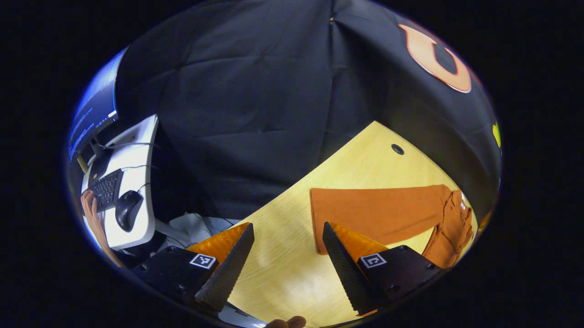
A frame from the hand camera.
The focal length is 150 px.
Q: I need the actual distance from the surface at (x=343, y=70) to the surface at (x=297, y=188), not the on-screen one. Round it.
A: 21 in.
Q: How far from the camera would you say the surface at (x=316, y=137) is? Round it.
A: 25 in.
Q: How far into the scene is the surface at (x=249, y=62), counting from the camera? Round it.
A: 13 in.
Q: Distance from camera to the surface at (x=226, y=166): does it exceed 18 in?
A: Yep.
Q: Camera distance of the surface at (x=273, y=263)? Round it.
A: 6 in.
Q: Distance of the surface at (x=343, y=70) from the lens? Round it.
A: 16 in.
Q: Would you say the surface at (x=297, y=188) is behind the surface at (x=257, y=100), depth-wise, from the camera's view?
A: Nope.
